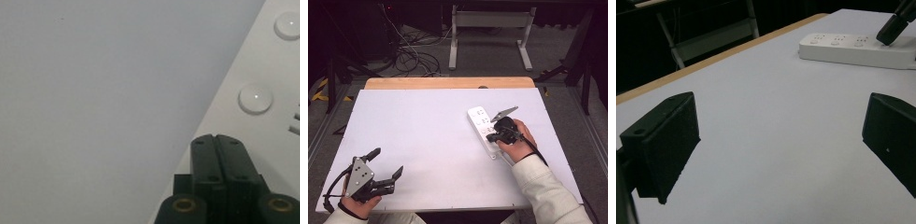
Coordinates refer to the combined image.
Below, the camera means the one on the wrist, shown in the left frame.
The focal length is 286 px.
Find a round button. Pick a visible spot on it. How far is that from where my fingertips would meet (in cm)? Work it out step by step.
Where the fingertips would meet: pixel (207, 156), depth ≈ 11.2 cm
Round button: pixel (257, 100), depth ≈ 12.2 cm
Forward = object depth - fingertip depth = 12.2 - 11.2 = 1.0 cm
Right of the fingertips ≈ 2.2 cm
Down from the fingertips ≈ -2.4 cm
Total distance = sqrt(forward^2 + right^2 + down^2) = sqrt(1.0^2 + 2.2^2 + (-2.4)^2) = 3.4 cm
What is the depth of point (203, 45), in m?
0.170
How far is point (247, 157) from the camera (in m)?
0.082
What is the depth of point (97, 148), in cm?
15.4
